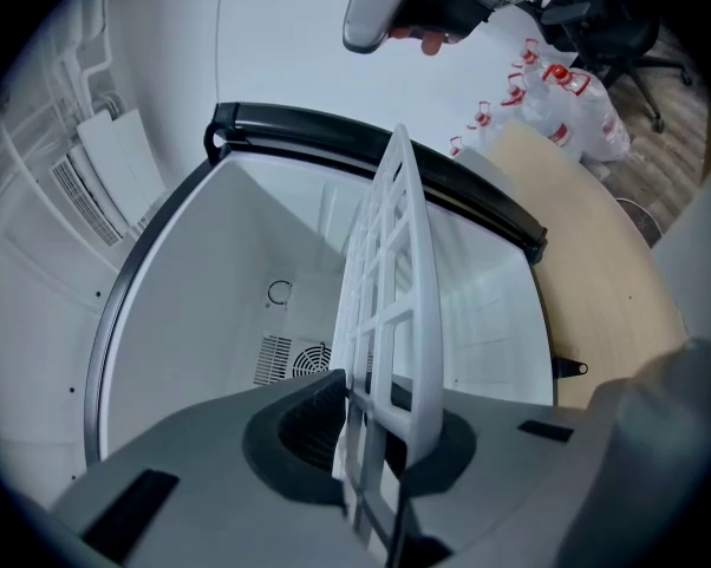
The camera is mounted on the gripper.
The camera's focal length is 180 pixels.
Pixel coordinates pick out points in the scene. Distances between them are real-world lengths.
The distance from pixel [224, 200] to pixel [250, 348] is 21.8 centimeters.
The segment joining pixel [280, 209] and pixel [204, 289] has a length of 12.4 centimeters.
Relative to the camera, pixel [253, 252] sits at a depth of 23.7 centimeters.
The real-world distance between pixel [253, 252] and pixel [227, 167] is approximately 12.5 centimeters.
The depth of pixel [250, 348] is 25.0 centimeters.
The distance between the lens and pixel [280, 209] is 19.7 centimeters.
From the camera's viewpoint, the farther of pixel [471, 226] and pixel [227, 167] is pixel [471, 226].
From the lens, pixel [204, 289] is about 14.5 centimeters away.
